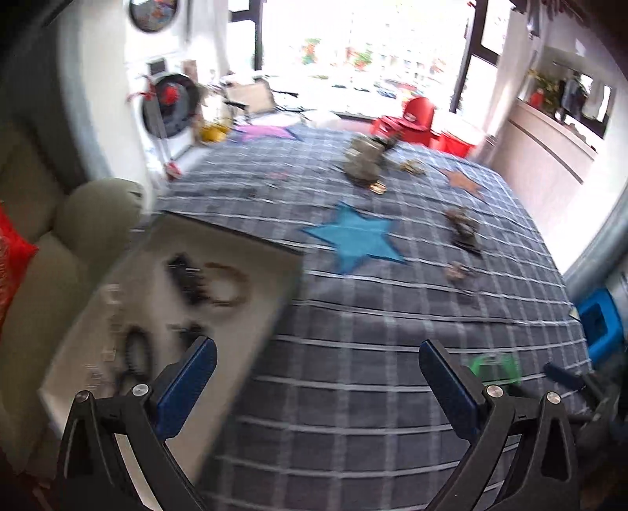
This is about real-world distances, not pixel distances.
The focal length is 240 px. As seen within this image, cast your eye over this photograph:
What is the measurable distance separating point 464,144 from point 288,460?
6.889 feet

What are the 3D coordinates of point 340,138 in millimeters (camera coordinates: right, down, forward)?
(59, -314, 521)

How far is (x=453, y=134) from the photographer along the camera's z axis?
1490 mm

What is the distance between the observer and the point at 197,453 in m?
0.138

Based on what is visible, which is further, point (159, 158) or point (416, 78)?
point (416, 78)

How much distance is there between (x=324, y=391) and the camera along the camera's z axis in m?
0.188

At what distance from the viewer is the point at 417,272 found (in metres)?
0.274

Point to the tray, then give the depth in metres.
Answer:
(251, 252), 0.252 metres

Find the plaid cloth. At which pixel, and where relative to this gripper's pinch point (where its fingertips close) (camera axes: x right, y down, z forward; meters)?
(353, 315), offset (0.037, 0.011, 0.105)

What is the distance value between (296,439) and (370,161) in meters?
0.399

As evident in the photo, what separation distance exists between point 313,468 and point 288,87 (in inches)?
93.88

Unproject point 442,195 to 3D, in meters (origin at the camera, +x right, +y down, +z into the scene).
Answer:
(0.233, -0.135, 0.392)

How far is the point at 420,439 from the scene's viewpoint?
0.521 ft

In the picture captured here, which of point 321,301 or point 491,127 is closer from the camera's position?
point 321,301

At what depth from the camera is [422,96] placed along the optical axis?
133.6 cm

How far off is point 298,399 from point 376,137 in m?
0.469

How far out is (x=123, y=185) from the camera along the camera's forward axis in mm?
449

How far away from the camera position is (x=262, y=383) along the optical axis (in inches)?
7.37

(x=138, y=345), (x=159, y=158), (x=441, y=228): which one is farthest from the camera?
(x=159, y=158)
